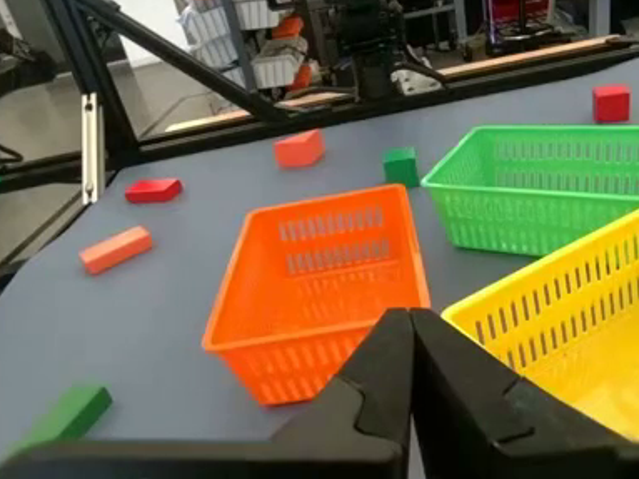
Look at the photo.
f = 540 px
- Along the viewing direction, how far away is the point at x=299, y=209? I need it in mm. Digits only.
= 379
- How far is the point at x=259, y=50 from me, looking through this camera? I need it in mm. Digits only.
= 2825
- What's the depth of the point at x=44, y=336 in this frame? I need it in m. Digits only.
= 0.418
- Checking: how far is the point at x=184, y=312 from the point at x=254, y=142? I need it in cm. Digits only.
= 37.5
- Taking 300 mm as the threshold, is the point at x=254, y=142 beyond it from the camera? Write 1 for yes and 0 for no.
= 1
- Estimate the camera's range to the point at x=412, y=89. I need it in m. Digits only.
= 0.706
